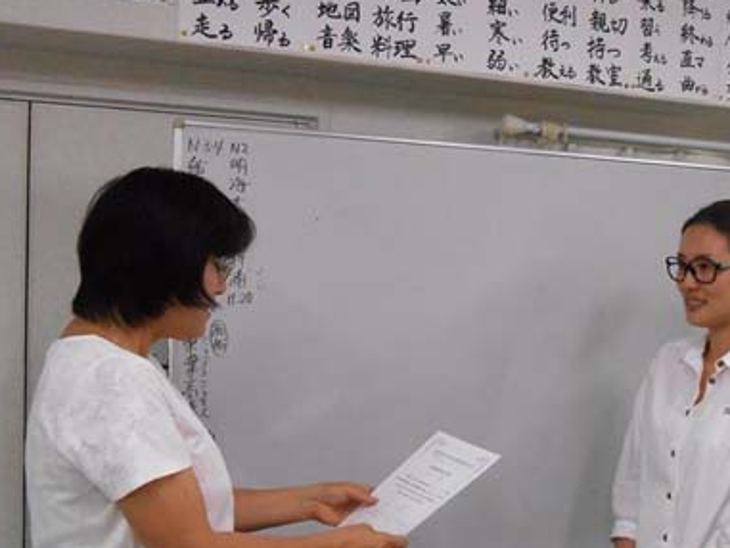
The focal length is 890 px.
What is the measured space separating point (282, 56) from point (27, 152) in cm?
63

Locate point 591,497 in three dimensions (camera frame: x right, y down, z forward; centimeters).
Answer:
(55, 55, 213)

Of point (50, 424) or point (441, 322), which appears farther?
point (441, 322)

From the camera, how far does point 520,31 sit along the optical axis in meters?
2.22

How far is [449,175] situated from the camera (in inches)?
80.6

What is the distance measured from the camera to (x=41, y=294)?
2.14 meters

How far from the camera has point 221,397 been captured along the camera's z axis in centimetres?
188

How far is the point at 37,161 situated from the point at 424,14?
3.16 feet

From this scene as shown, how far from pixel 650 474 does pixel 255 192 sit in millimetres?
990

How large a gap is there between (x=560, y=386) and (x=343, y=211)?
0.67m

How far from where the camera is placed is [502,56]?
220 centimetres

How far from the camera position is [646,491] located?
1.72 m

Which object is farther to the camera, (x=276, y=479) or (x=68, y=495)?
(x=276, y=479)

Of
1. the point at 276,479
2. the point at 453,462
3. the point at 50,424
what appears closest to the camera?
the point at 50,424

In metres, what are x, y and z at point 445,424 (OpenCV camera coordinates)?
(0.18, 0.34, 2.02)

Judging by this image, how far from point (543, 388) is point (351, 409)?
0.47 meters

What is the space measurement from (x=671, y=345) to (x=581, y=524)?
56 centimetres

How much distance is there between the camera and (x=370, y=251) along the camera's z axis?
1983 mm

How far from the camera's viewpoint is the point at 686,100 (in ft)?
7.82

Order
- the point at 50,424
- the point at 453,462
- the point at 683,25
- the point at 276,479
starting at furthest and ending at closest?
the point at 683,25
the point at 276,479
the point at 453,462
the point at 50,424

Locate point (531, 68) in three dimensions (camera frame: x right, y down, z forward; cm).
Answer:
(42, -51, 223)

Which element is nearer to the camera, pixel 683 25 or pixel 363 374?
pixel 363 374

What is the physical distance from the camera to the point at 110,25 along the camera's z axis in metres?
1.95
